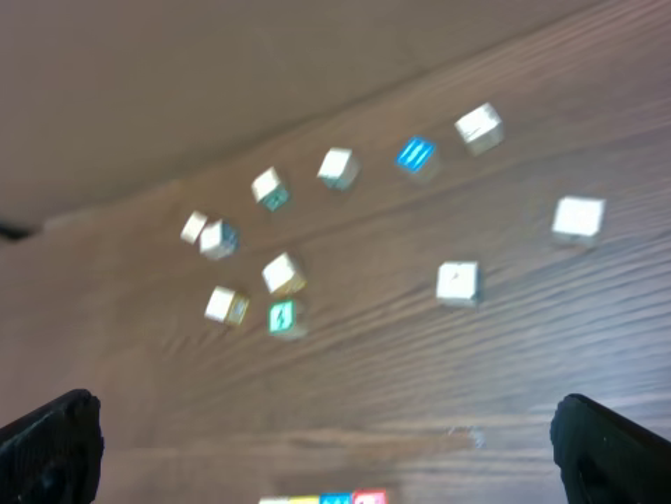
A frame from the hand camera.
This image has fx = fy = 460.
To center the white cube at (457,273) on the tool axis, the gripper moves 4.0 in to the right and 4.3 in down.
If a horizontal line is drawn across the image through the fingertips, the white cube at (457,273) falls above it.
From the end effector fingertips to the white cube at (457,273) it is 12.4 in.
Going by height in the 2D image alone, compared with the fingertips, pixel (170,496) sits lower.
